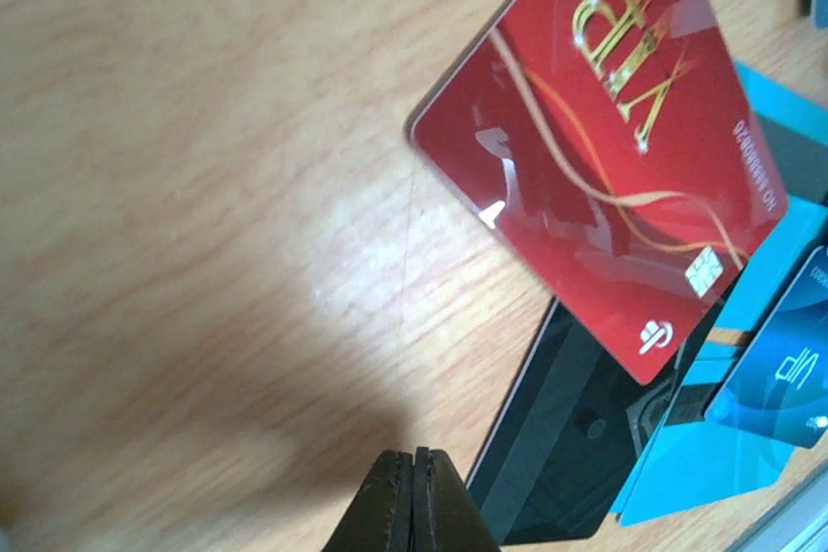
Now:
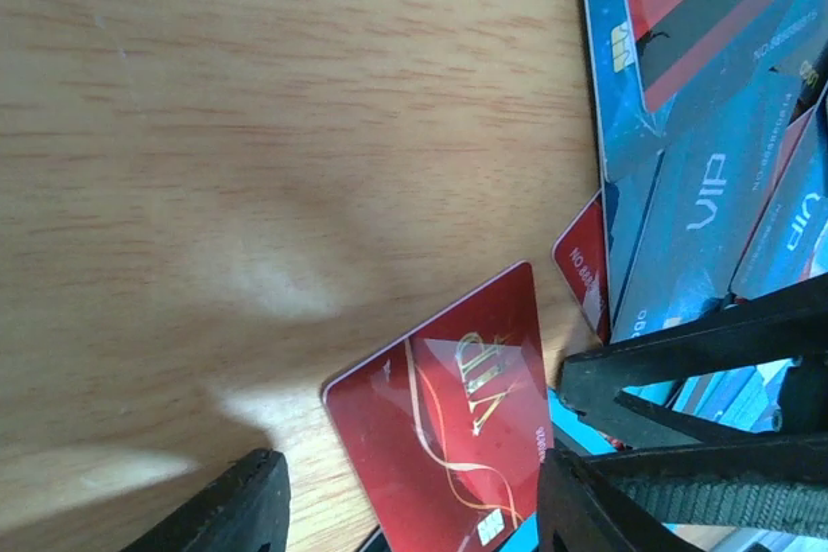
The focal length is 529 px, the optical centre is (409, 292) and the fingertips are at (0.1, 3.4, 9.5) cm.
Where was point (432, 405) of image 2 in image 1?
[567, 124]
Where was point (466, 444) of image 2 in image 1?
[635, 168]
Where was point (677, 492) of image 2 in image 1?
out of view
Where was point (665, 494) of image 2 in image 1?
out of view
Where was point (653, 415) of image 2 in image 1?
out of view
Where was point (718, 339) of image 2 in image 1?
out of view
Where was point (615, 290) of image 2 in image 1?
out of view
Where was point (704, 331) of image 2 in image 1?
out of view
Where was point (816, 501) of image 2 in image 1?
out of view
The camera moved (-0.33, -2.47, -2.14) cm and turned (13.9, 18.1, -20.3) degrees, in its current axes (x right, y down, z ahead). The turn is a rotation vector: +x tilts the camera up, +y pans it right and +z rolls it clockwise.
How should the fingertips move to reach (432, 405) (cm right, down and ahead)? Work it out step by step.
In image 1: (567, 124)
Lens distortion: small
With the camera's turn undone = (567, 124) rotated by (-13.9, -18.1, 20.3) degrees = (418, 292)
Shift in y = 292 - 405 = -113 px
Pixels from centre = 292 - 292 = 0 px
Depth = (focal length · move down - pixels from centre · move ahead) / shift = (529 · (-2.47) - 0 · (-2.14)) / (-113) = (-1306.63 - 0) / (-113) = -1306.63 / (-113) = 11.6 cm
Right of the camera = (x - centre x) · depth / focal length = (432 - 409) · 11.6 / 529 = 0.5 cm
Down from the camera = (y - centre y) · depth / focal length = (405 - 292) · 11.6 / 529 = 2.5 cm
From the fingertips = (right, down, depth) - fingertips = (0.5, 2.5, 11.6) - (0.1, 3.4, 9.5) = (0.4, -0.9, 2.1) cm
Between the fingers? no
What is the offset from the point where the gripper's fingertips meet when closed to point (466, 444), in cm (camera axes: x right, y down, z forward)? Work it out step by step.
In image 1: (635, 168)
Lens distortion: small
With the camera's turn undone = (635, 168) rotated by (-13.9, -18.1, 20.3) degrees = (461, 351)
Shift in y = 351 - 444 = -93 px
Pixels from centre = 351 - 292 = 59 px
Depth = (focal length · move down - pixels from centre · move ahead) / shift = (529 · (-2.47) - 59 · (-2.14)) / (-93) = (-1306.63 - (-126.26)) / (-93) = -1180.37 / (-93) = 12.7 cm
Right of the camera = (x - centre x) · depth / focal length = (466 - 409) · 12.7 / 529 = 1.4 cm
Down from the camera = (y - centre y) · depth / focal length = (444 - 292) · 12.7 / 529 = 3.6 cm
From the fingertips = (right, down, depth) - fingertips = (1.4, 3.6, 12.7) - (0.1, 3.4, 9.5) = (1.3, 0.2, 3.2) cm
Between the fingers? no
